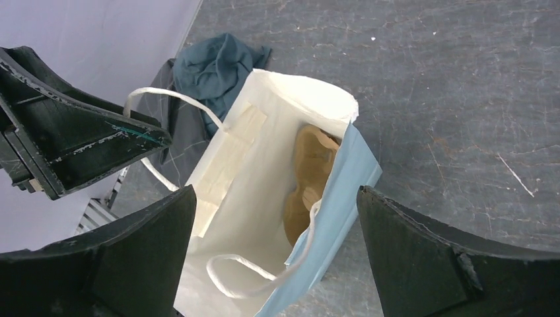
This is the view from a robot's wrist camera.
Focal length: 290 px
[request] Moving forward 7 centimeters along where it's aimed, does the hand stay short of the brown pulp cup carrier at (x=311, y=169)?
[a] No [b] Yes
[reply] b
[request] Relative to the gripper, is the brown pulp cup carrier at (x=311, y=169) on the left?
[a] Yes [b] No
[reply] b
